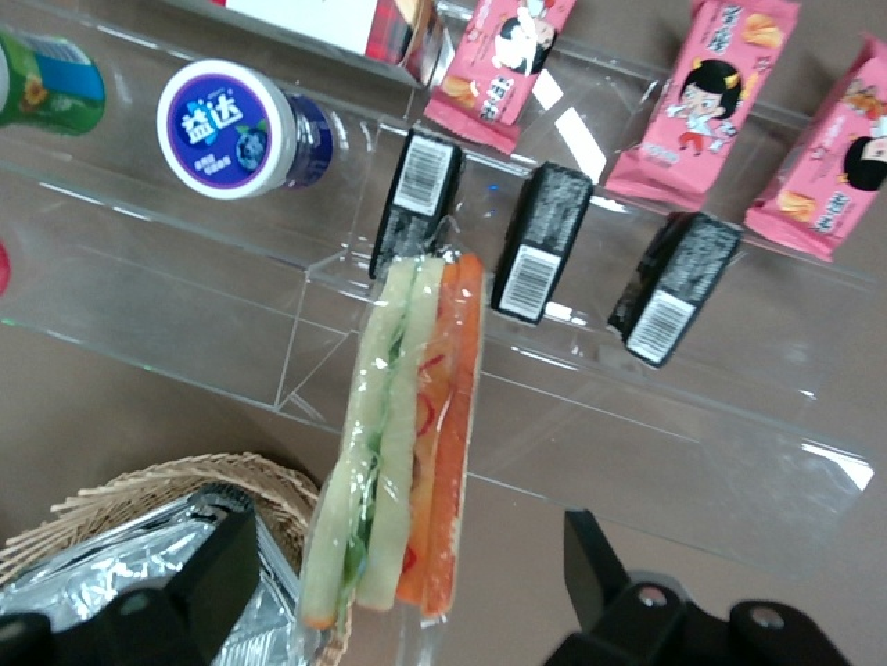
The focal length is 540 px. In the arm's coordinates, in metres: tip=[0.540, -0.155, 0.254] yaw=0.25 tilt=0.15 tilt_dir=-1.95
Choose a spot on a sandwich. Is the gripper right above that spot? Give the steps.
Sandwich: pixel (404, 444)
Spot straight below the gripper: (433, 450)
Error right in the picture ≈ -0.011 m
Error up in the picture ≈ 0.002 m
Picture right, in the arm's axes = (cos(yaw), sin(yaw)) = (cos(0.25), sin(0.25)) = (0.969, 0.247)
Picture up, in the arm's axes = (-sin(yaw), cos(yaw)) = (-0.247, 0.969)
Move = error right × picture right + error up × picture up = -0.011 × (0.969, 0.247) + 0.002 × (-0.247, 0.969) = (-0.011, -0.001) m
Goal = tip + move = (0.540, -0.155) + (-0.011, -0.001) = (0.529, -0.156) m
Length of the move = √((-0.011)² + (-0.001)²) = 0.011 m
Lined up (within 0.02 m)? 0.011 < 0.02, so yes
